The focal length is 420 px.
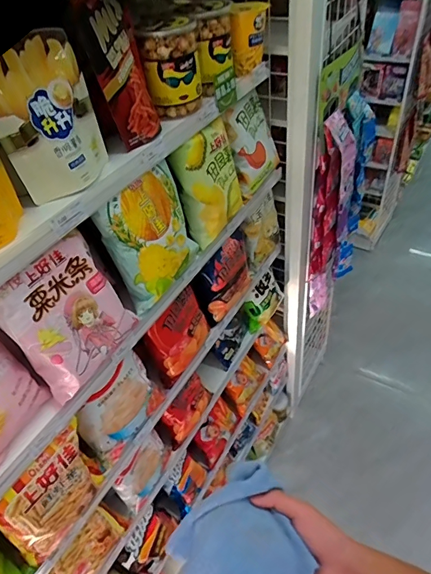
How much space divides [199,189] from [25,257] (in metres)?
0.33

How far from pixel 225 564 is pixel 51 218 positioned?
44.6cm

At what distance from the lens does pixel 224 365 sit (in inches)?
42.96

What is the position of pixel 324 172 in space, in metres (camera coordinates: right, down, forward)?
(0.262, -0.274, 1.011)

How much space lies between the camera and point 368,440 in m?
1.73

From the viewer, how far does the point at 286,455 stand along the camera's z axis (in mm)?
1621

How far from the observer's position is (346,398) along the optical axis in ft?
6.05

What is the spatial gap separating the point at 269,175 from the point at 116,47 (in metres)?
0.45

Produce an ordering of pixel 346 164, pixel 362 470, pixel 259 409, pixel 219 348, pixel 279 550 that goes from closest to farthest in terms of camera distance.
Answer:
pixel 279 550, pixel 346 164, pixel 219 348, pixel 259 409, pixel 362 470

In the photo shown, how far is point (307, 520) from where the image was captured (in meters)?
0.47

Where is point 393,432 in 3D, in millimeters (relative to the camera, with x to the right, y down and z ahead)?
(744, 607, 1759)

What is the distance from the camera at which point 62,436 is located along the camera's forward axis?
23.25 inches

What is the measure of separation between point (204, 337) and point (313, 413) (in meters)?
1.06

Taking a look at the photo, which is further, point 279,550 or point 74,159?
point 74,159

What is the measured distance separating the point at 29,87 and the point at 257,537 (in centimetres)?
57.5

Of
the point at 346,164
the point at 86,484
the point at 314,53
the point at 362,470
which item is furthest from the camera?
the point at 362,470

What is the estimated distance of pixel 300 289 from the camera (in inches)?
49.88

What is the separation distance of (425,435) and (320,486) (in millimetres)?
539

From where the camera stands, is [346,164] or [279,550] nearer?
[279,550]

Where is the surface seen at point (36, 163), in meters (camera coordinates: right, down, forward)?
(-0.214, -0.148, 0.505)

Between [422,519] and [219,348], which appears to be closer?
[219,348]

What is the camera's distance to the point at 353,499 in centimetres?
152.9

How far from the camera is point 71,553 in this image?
73.8 cm
